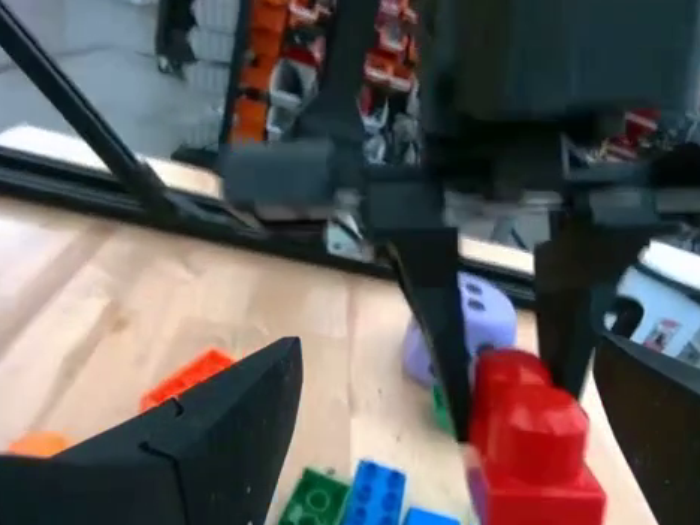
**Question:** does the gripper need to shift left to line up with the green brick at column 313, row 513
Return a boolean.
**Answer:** True

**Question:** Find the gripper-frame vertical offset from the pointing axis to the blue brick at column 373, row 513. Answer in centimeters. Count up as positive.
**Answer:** -17

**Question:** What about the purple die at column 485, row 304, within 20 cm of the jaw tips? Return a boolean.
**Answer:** False

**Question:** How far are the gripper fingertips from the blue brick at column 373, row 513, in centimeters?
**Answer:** 20

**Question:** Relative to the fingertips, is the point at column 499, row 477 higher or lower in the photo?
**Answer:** Lower

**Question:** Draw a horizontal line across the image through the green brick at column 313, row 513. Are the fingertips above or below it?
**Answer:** Above

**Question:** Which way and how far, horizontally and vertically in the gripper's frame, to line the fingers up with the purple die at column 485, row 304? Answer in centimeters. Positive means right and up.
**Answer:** [6, -12]

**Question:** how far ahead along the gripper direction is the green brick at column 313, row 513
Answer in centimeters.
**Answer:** 11

